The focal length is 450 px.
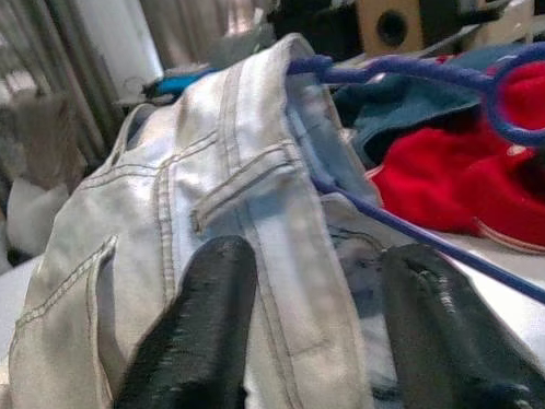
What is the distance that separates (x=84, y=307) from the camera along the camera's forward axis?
0.172 m

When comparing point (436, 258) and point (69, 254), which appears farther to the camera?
point (69, 254)

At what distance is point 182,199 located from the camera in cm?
16.8

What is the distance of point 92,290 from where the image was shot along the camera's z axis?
172 mm

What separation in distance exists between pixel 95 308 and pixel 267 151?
0.089m

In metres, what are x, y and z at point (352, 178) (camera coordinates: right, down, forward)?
(0.037, -0.012, 0.201)

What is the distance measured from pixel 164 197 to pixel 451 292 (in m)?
0.124

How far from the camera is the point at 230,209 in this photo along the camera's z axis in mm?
157

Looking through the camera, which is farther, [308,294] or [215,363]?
[308,294]

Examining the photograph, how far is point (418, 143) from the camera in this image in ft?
1.624

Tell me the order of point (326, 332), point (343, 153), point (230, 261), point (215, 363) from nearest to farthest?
point (215, 363) < point (230, 261) < point (326, 332) < point (343, 153)

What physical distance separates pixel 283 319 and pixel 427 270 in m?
0.080

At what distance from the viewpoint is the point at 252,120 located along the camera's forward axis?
16.7 centimetres

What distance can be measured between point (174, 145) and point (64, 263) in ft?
0.225

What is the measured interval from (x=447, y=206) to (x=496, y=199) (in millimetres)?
51

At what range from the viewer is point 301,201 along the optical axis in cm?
15.2

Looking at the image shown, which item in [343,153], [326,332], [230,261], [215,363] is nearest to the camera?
[215,363]

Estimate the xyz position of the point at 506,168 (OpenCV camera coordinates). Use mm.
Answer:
(211, -32, 394)

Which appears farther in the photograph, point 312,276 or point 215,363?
point 312,276

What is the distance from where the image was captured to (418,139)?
498 millimetres

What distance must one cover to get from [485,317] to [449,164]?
43.4 cm

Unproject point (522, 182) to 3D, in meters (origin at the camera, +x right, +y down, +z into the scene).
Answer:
(0.221, -0.020, 0.384)

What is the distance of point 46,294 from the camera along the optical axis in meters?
0.190
